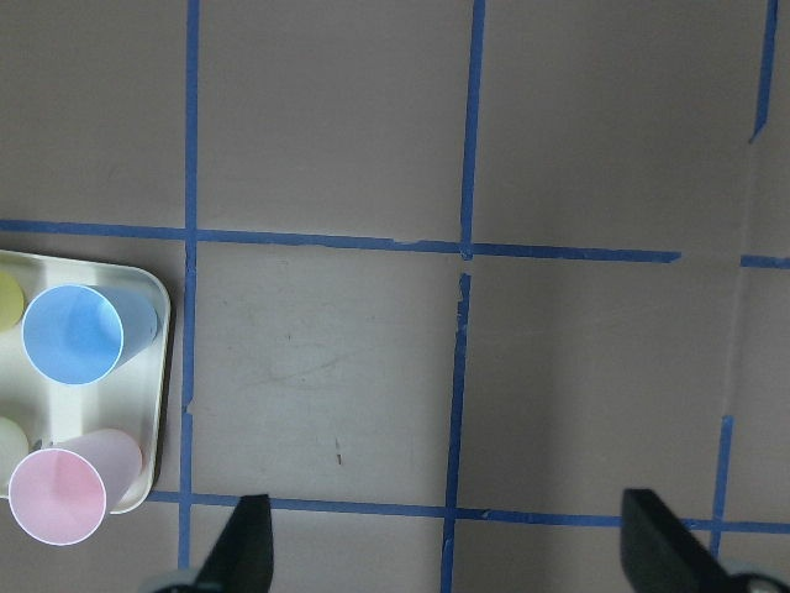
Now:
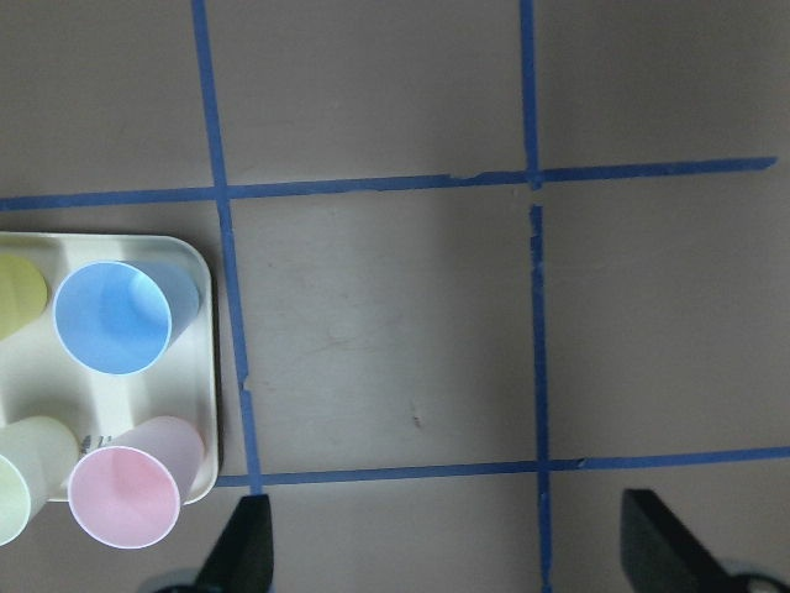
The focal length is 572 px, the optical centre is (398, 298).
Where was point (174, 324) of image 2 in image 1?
[126, 346]
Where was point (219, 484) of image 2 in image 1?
[150, 498]
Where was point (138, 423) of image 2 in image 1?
[86, 432]
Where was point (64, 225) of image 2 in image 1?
[49, 248]
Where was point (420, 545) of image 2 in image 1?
[332, 578]
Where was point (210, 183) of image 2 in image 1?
[182, 225]
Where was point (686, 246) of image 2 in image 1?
[594, 326]
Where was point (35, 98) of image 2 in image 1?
[40, 136]
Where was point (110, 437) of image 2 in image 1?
[58, 442]
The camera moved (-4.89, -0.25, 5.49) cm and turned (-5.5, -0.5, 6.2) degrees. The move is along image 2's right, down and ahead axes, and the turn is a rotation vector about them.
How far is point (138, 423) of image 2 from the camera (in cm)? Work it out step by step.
Match in image 1: (86, 432)
Lens distortion: small
Corrected for the turn = (86, 432) rotated by (5.5, 0.5, -6.2) degrees = (112, 406)
Disparity in x = 112 − 138 = -26 px
Pixels from centre = 112 − 398 = -286 px
Depth = (focal length × move right − pixels from centre × move ahead) / disparity = (572 × (-4.89) − (-286) × 5.49) / (-26) = (-2797.08 − (-1570.14)) / (-26) = -1226.94 / (-26) = 47.2 cm
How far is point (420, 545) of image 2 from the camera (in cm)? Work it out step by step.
Match in image 1: (332, 578)
Lens distortion: small
Corrected for the turn = (332, 578) rotated by (5.5, 0.5, -6.2) degrees = (366, 518)
Disparity in x = 366 − 420 = -54 px
Pixels from centre = 366 − 398 = -32 px
Depth = (focal length × move right − pixels from centre × move ahead) / disparity = (572 × (-4.89) − (-32) × 5.49) / (-54) = (-2797.08 − (-175.68)) / (-54) = -2621.4 / (-54) = 48.5 cm
